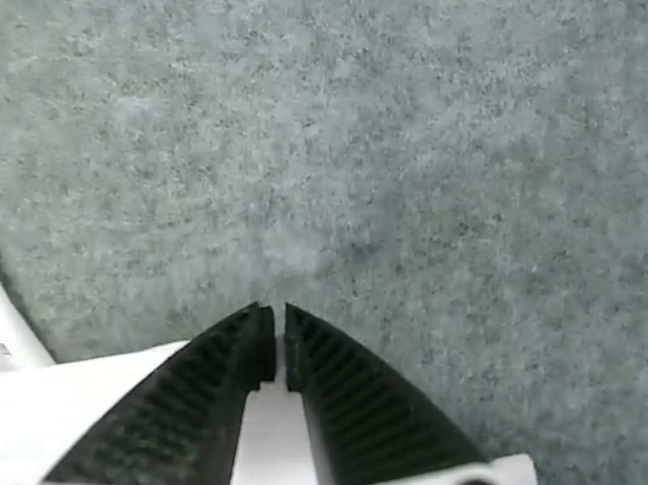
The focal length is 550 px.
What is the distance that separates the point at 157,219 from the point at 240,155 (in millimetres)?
33

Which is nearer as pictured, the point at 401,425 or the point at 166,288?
the point at 401,425

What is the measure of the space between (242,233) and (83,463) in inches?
3.82

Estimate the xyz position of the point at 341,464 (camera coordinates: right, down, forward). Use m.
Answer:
(0.003, 0.034, 0.085)

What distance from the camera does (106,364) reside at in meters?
0.162

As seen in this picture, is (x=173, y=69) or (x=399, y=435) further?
(x=173, y=69)

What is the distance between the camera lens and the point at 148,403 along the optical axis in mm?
97

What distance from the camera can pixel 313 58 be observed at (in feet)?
0.588

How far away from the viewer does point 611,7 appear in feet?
0.606

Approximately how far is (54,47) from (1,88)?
0.022 metres

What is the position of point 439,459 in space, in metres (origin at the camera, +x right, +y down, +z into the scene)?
(0.017, 0.033, 0.085)

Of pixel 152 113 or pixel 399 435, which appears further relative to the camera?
pixel 152 113

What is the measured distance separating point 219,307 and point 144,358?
0.086ft

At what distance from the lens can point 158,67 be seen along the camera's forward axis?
0.180 metres

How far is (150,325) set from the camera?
16.8 centimetres

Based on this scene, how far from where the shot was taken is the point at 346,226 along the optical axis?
0.565 feet

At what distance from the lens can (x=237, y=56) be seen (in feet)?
0.590

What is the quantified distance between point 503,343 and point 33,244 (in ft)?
0.482

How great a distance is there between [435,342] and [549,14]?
4.47 inches

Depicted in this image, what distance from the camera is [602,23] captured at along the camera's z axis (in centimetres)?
18.4

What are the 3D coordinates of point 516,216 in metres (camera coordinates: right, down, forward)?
(0.060, -0.008, 0.174)
